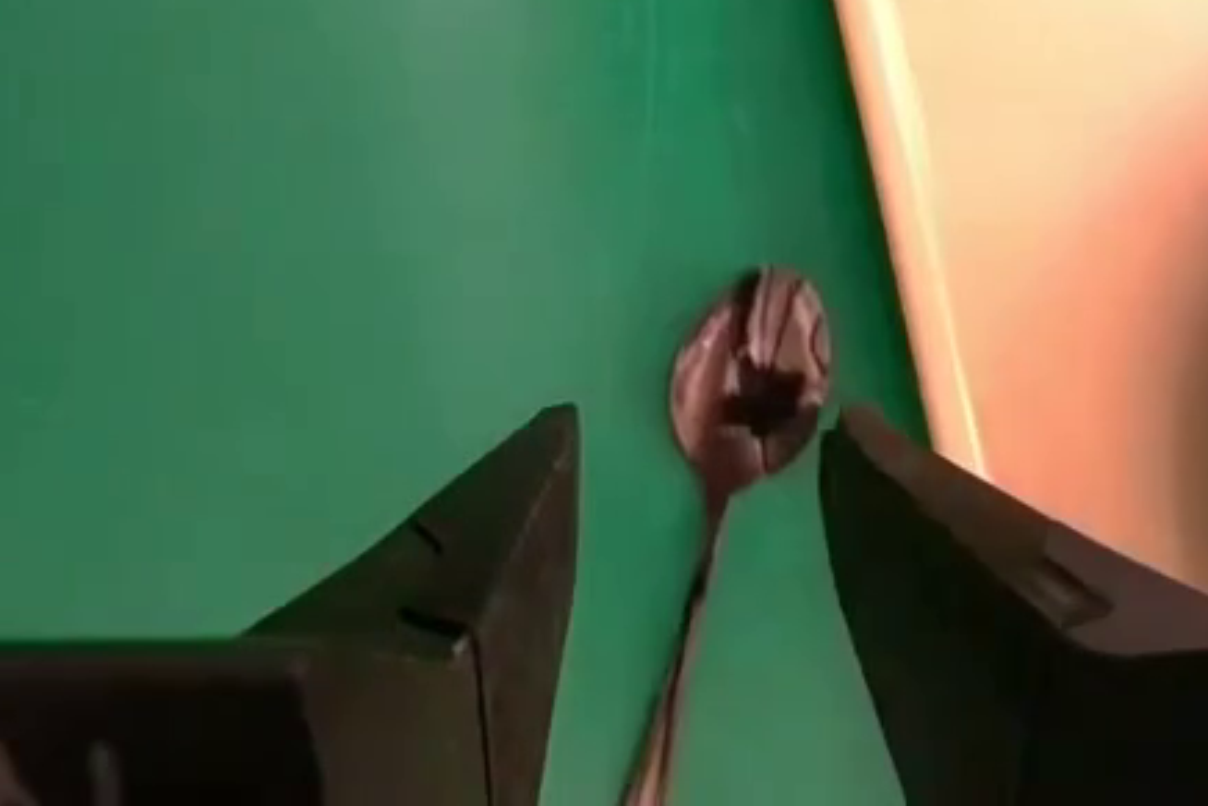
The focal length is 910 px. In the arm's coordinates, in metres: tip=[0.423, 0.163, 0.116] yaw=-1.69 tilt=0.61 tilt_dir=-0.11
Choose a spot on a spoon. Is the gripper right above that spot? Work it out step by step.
Spoon: at (741, 419)
Where the gripper would land: (679, 495)
Offset right in the picture ≈ 0.015 m
Offset up in the picture ≈ 0.018 m
Picture right, in the arm's axes = (cos(yaw), sin(yaw)) = (cos(-1.69), sin(-1.69)) = (-0.119, -0.993)
Picture up, in the arm's axes = (-sin(yaw), cos(yaw)) = (0.993, -0.119)
Move = offset right × picture right + offset up × picture up = 0.015 × (-0.119, -0.993) + 0.018 × (0.993, -0.119) = (0.016, -0.017) m
New position = tip + move = (0.423, 0.163) + (0.016, -0.017) = (0.439, 0.146) m
Length of the move = √(0.016² + (-0.017)²) = 0.023 m
Lined up (within 0.02 m)? 0.023 ≥ 0.02, so no
